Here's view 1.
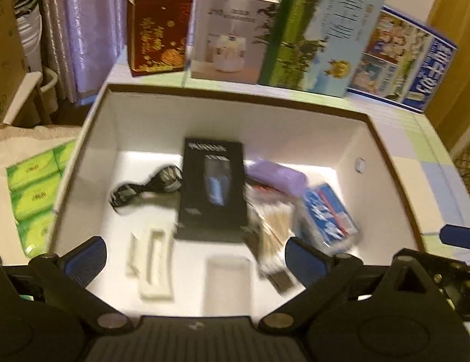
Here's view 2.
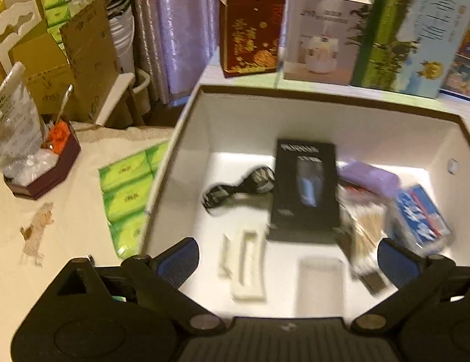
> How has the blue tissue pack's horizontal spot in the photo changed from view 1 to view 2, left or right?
right
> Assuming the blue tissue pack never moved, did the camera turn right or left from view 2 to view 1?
right
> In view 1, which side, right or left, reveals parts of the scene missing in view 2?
right
